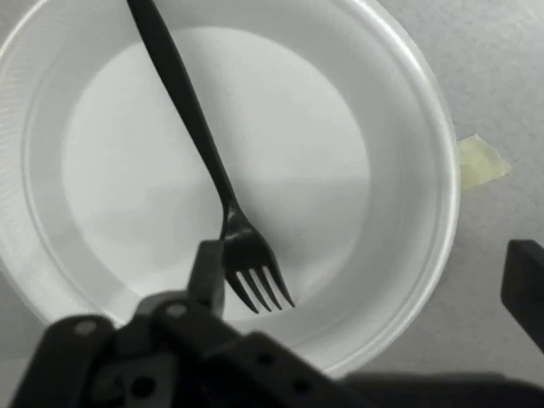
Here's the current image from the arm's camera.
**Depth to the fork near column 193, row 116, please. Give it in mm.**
228

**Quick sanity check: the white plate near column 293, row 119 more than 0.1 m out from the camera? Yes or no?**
Yes

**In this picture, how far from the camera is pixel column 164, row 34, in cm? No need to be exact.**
21

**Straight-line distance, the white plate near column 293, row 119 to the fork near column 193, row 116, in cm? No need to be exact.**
5

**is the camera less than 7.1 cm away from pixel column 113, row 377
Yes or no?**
No

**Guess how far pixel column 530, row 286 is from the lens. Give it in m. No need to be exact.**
0.14

